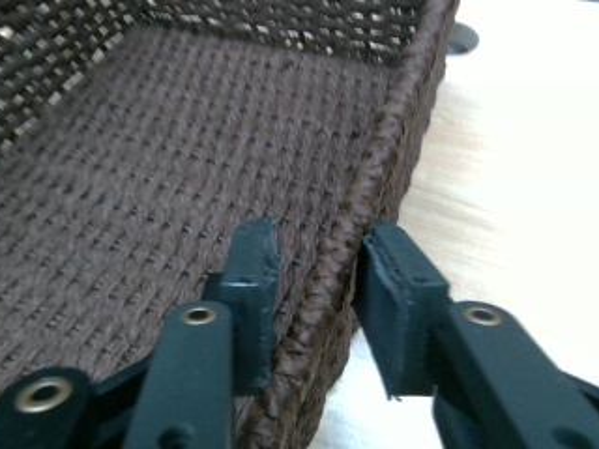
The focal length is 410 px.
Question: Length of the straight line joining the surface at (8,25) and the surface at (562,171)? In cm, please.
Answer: 34.9

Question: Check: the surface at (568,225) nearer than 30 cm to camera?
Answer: Yes

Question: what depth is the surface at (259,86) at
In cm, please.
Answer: 27.1

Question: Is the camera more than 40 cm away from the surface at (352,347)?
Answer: No

